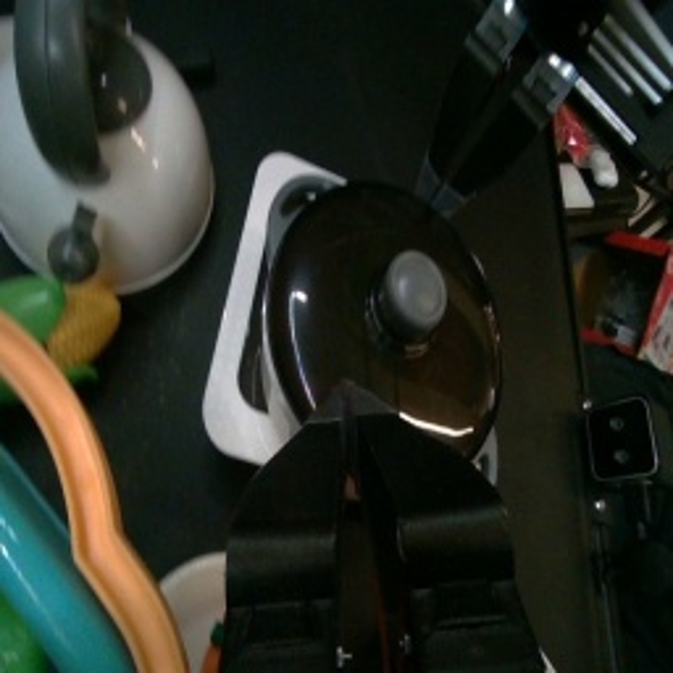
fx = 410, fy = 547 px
Between the spot at (579, 516) and the spot at (251, 371), what's closest to the camera? the spot at (251, 371)
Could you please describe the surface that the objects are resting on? The objects are resting on a dark, nearly black tabletop.
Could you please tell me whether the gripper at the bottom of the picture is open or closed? It looks closed.
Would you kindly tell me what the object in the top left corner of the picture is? A white kettle with a dark handle
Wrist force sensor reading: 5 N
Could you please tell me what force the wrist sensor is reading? 5 N
distance from camera to the white kettle at (106, 145)? 0.191 m
